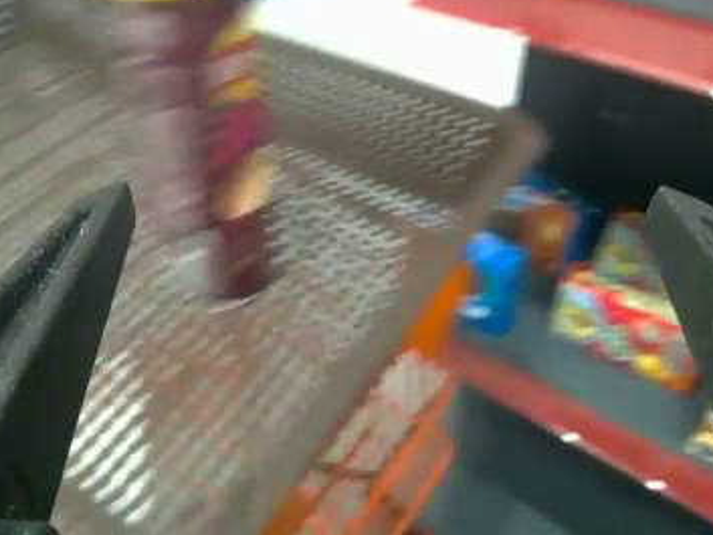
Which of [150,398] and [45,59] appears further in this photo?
[45,59]

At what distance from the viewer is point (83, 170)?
0.51m

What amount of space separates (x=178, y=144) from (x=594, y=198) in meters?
0.58

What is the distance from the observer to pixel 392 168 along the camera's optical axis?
49.3cm

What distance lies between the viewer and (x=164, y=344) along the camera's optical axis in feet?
1.33

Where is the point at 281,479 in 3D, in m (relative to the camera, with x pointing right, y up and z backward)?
(-0.032, -0.089, -0.281)

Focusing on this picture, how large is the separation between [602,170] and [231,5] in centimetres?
57.9

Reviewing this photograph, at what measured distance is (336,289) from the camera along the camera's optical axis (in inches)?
17.31

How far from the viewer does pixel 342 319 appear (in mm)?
422

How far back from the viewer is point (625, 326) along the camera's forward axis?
2.410 feet

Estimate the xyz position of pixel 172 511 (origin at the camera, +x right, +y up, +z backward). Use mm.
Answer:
(-94, -124, -338)

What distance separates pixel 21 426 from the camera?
81 mm

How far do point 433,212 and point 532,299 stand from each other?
0.39 m

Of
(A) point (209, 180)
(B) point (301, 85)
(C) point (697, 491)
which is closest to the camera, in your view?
(A) point (209, 180)

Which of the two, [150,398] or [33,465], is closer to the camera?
[33,465]

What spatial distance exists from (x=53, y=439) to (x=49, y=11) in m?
0.61

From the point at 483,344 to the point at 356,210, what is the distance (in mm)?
370

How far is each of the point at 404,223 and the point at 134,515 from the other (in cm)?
25.7

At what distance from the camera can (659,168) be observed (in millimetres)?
718

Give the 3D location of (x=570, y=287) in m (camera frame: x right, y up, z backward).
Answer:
(0.235, -0.022, -0.742)

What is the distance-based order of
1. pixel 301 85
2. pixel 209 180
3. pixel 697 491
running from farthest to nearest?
pixel 697 491
pixel 301 85
pixel 209 180

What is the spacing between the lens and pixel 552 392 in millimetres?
758

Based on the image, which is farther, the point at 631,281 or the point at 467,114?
the point at 631,281
